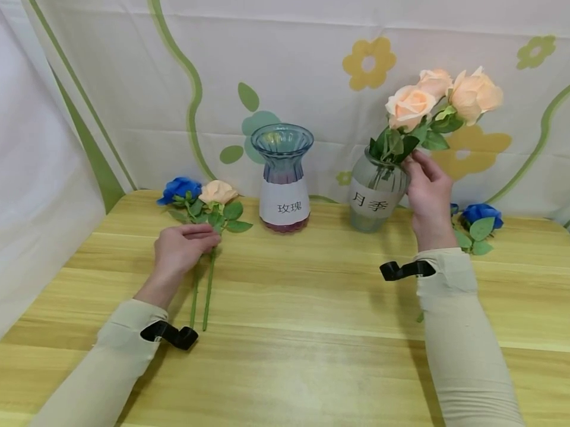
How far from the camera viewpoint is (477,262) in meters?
0.517

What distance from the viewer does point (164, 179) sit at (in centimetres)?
65.5

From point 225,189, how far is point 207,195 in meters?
0.040

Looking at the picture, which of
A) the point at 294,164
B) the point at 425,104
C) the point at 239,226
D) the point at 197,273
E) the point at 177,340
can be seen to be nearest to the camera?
the point at 425,104

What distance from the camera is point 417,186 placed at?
387 mm

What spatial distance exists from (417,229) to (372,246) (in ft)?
0.544

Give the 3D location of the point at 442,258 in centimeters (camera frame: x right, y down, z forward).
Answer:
(20.5, 6.4, 34.3)

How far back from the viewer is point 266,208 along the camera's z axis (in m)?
0.521

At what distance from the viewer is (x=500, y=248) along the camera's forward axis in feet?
1.760

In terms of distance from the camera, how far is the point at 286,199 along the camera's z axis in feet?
1.641

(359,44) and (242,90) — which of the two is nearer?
(359,44)

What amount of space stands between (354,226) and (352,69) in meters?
0.312

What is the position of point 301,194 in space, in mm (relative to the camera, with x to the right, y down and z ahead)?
(31, -38, 505)

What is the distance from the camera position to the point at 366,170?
46.0 cm

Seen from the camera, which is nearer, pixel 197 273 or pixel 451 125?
pixel 451 125

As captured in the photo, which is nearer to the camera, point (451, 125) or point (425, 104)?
point (425, 104)

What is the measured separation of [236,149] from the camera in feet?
1.900

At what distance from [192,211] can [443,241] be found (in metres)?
0.497

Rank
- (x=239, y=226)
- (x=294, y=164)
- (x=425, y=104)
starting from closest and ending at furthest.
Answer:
(x=425, y=104) → (x=294, y=164) → (x=239, y=226)

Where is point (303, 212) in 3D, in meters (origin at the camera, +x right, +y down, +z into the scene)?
(0.037, -0.003, 0.538)

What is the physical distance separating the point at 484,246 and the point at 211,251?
54.9 cm

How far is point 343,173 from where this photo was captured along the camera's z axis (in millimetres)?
575

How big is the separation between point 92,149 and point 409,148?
584 millimetres
